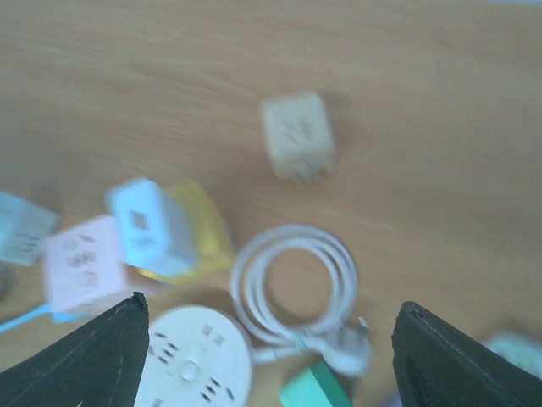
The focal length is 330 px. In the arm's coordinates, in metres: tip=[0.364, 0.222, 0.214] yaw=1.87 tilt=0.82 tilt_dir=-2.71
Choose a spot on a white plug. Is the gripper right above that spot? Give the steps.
White plug: at (298, 135)
Spot straight below the gripper: (304, 323)
Offset right in the image ~ 0.002 m
Offset up in the image ~ 0.153 m
Image right, in the arm's axes = (cos(yaw), sin(yaw)) = (cos(1.87), sin(1.87)) = (-0.295, 0.956)
Image up, in the arm's axes = (-sin(yaw), cos(yaw)) = (-0.956, -0.295)
Move = offset right * image right + offset up * image up = 0.002 * (-0.295, 0.956) + 0.153 * (-0.956, -0.295) = (-0.147, -0.043) m
New position = tip + move = (0.364, 0.222) + (-0.147, -0.043) = (0.217, 0.179) m
Length of the move = sqrt((-0.147)**2 + (-0.043)**2) = 0.153 m
Lined up (within 0.02 m)? 0.153 >= 0.02, so no
